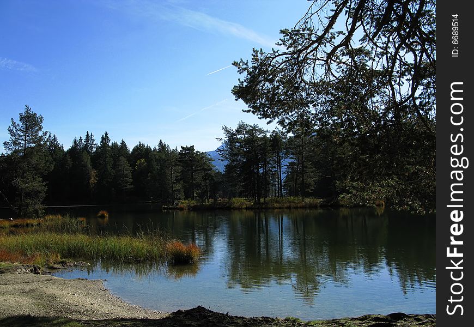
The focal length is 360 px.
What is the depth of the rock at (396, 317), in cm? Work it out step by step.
Endpoints: (388, 318), (407, 315)
True span ≈ 33.4 cm
Span in the image = √((407 - 388)² + (318 - 315)²) = 19 px
Distance = focal length × true span / span in the image = 360 × 33.4 / 19 = 632.8 cm
